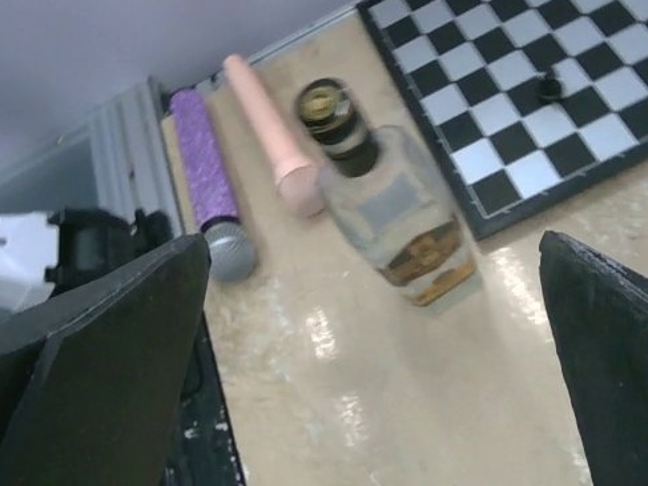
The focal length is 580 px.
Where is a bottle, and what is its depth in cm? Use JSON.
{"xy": [382, 187], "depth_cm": 31.3}
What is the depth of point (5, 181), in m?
0.719
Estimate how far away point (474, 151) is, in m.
0.525
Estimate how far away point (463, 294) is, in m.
0.491
